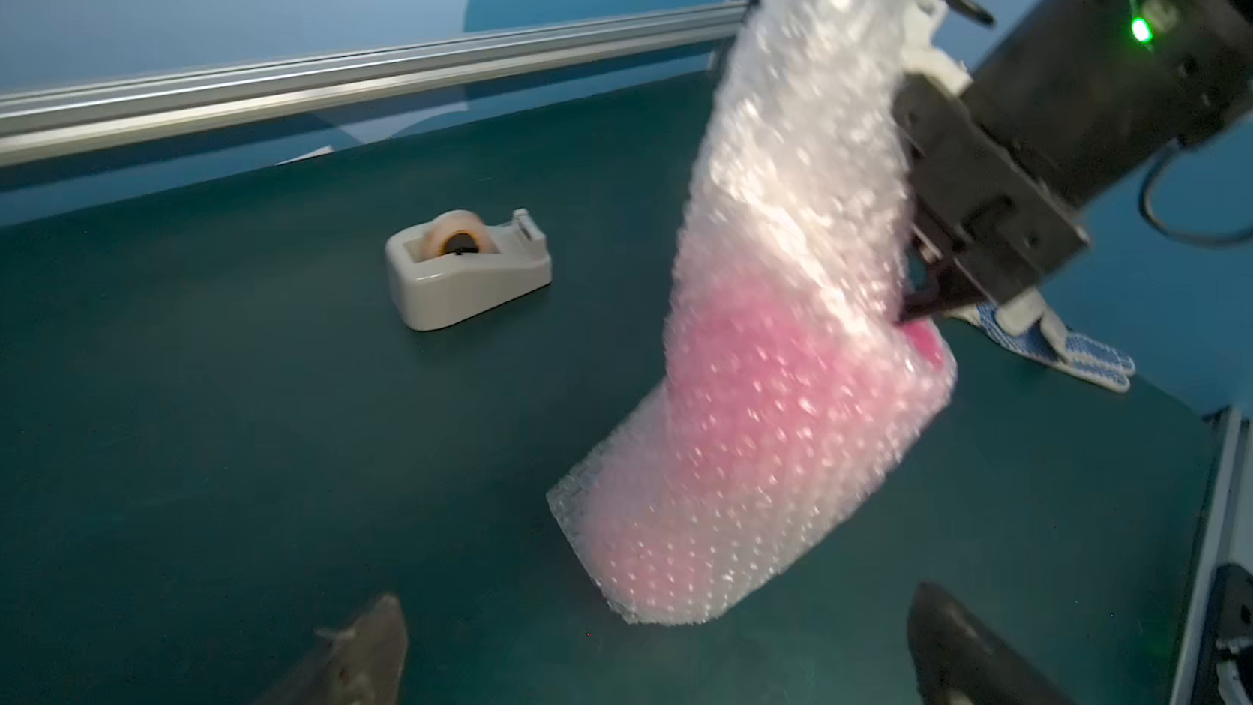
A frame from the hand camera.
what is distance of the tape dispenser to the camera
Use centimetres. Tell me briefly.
Around 33.8 centimeters.
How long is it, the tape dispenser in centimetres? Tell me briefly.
Around 10.7 centimeters long.
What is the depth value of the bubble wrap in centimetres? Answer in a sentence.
The depth is 12.6 centimeters.
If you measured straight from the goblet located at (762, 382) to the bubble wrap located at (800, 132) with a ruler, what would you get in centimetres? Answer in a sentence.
My estimate is 6.4 centimeters.
